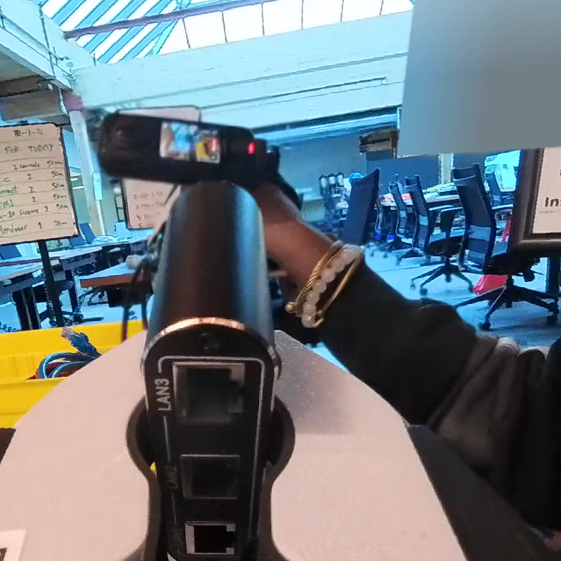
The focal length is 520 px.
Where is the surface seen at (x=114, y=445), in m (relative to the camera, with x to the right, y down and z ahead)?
(-0.029, 0.029, 0.083)

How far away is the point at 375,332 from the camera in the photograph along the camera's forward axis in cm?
39.2

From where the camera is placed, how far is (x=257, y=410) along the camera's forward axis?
3.46 inches

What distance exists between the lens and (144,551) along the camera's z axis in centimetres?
6.3

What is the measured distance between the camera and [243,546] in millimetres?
104

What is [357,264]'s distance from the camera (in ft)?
1.341

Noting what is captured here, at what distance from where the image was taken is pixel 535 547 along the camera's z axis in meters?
0.071

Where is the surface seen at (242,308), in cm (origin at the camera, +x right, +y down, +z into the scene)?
(-0.7, 0.6, 8.6)

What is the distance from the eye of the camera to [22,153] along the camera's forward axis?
1.497 meters

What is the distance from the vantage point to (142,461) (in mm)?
81

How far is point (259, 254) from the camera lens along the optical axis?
10.6cm

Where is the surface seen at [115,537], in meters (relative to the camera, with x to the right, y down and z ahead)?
(-0.023, 0.036, 0.065)
